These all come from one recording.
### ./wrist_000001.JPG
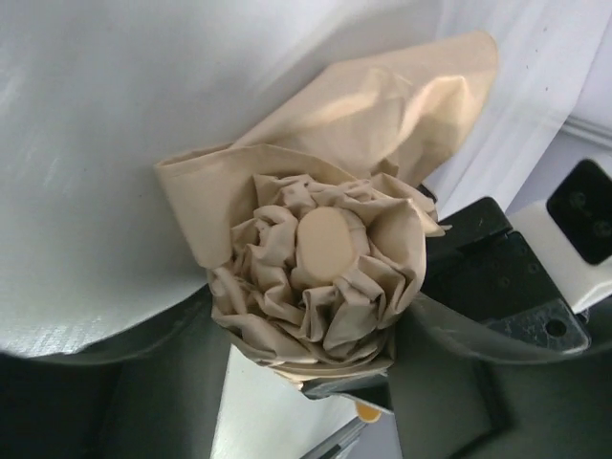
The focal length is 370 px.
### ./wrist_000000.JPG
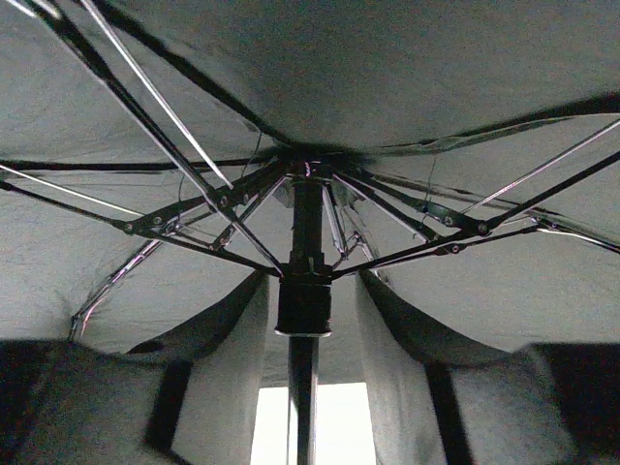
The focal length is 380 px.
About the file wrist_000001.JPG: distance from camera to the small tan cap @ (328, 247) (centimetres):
9.9
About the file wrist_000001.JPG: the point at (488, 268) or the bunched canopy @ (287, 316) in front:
bunched canopy @ (287, 316)
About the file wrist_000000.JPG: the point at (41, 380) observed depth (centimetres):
3.6
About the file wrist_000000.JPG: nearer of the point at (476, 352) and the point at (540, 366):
point at (540, 366)
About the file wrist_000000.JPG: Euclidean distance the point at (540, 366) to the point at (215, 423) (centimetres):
6.3
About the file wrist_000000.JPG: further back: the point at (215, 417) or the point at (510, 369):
point at (215, 417)
